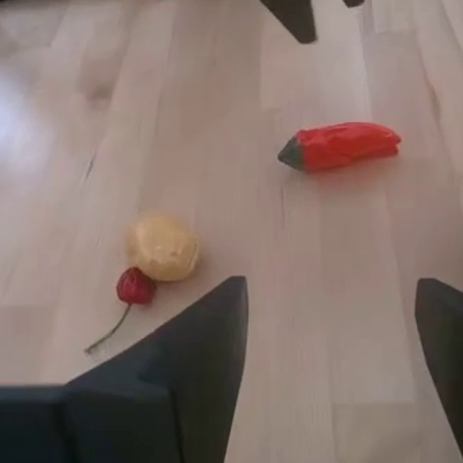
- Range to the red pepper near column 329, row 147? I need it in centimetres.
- 31.3cm or so.
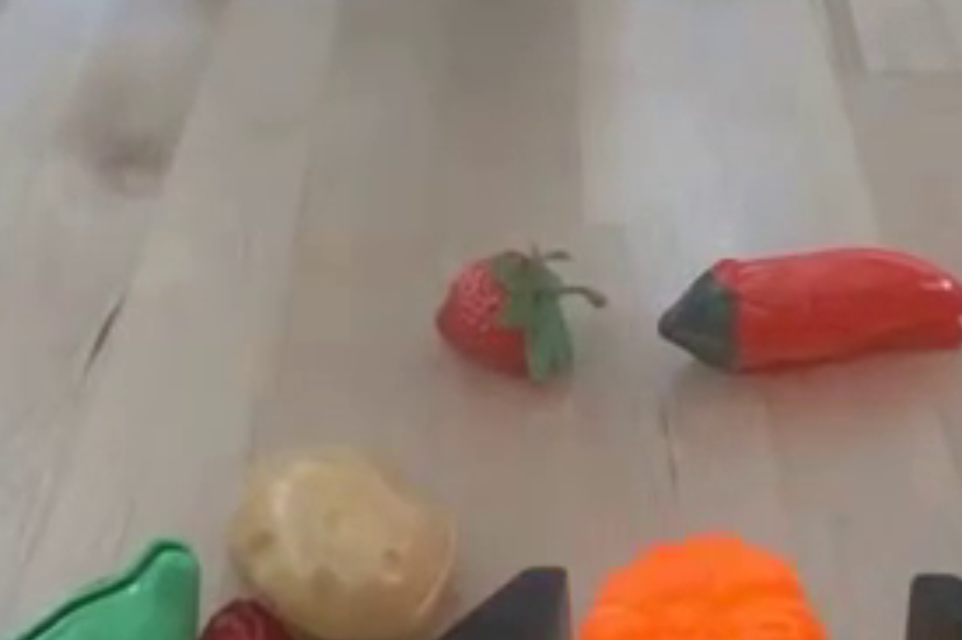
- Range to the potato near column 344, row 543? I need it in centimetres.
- 24.5cm or so.
